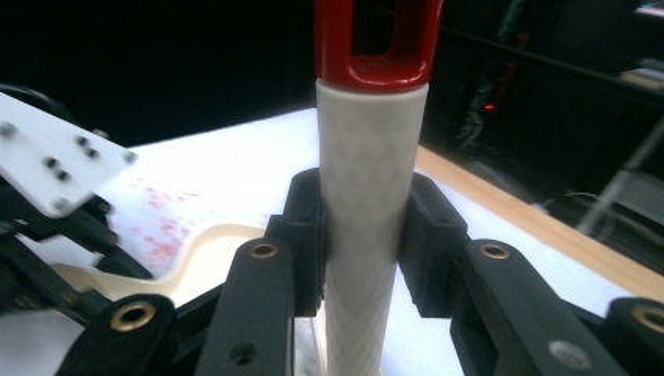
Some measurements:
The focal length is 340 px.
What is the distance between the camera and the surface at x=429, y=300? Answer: Approximately 80 millimeters.
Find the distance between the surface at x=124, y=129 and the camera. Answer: Approximately 871 millimeters.
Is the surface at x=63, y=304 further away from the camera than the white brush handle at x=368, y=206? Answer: Yes.
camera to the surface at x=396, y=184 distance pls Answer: Approximately 81 millimeters.
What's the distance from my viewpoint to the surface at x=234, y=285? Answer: Approximately 61 millimeters.
